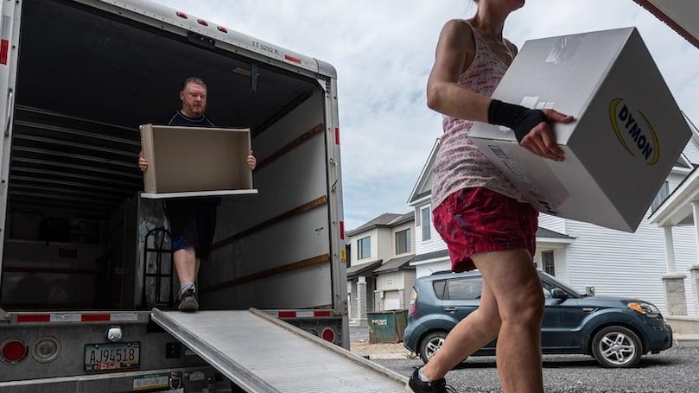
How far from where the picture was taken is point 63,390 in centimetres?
290

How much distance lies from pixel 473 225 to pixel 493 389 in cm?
471

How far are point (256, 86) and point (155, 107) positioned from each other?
1.74 metres

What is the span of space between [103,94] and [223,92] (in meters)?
1.37

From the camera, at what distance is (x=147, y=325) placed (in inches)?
131

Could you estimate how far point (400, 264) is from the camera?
83.6ft

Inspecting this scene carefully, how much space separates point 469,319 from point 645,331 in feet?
22.9

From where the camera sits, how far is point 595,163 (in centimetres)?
154

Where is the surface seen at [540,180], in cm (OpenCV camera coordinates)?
(62, -5, 176)

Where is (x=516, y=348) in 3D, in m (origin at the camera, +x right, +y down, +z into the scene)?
(0.53, 0.49, 1.69)

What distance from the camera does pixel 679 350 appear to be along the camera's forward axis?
33.8 ft

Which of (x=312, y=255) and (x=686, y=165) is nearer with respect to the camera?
(x=312, y=255)

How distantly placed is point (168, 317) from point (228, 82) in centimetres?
256

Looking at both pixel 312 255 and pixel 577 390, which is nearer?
pixel 312 255

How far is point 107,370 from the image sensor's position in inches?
122

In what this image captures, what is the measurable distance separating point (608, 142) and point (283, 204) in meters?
3.82

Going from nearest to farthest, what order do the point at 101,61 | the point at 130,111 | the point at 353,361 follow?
1. the point at 353,361
2. the point at 101,61
3. the point at 130,111

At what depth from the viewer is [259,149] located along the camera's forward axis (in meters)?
5.90

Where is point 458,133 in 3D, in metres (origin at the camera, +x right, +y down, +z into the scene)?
(0.40, -0.23, 2.01)

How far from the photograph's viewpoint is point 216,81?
514 centimetres

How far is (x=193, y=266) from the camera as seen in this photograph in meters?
4.09

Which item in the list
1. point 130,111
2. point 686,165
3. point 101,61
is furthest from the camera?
point 686,165

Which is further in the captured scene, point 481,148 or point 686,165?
point 686,165
